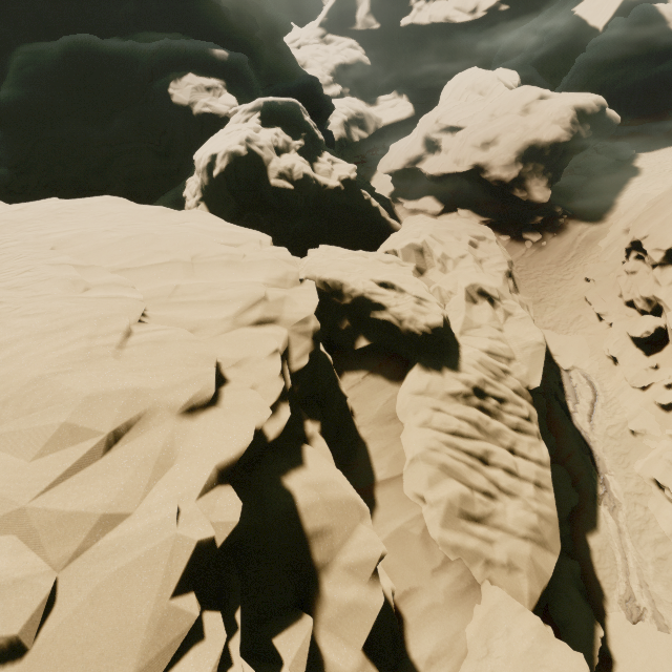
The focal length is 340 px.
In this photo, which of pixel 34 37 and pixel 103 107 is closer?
pixel 103 107

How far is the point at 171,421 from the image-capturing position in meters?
5.62

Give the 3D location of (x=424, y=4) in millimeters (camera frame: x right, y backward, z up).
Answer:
(11379, -43094, 42488)

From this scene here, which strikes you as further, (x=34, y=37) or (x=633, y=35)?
(x=633, y=35)

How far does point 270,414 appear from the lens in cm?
639

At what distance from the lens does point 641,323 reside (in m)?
15.7

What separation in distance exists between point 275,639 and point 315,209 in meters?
17.2

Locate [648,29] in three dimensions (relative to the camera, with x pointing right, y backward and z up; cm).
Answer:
(3239, -3484, 3174)

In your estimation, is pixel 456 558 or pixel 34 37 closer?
pixel 456 558

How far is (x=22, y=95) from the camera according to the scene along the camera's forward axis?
63.2ft

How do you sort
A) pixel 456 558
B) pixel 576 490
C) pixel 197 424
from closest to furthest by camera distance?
pixel 197 424, pixel 456 558, pixel 576 490

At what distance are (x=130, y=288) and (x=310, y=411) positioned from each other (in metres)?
5.20

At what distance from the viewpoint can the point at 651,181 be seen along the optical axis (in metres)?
24.9

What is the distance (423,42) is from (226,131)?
4416 cm

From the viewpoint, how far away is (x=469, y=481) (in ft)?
32.6

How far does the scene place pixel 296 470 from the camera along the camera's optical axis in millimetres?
6840

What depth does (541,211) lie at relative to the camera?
80.1 feet

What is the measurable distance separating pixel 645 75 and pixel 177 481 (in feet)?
169

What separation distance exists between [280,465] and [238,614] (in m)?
2.54

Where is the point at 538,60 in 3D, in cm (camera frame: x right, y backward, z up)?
(3329, -5534, 4540)

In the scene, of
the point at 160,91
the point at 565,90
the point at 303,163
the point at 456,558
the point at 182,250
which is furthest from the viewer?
the point at 565,90

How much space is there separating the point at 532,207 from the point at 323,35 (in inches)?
1868

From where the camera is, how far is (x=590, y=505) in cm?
1250
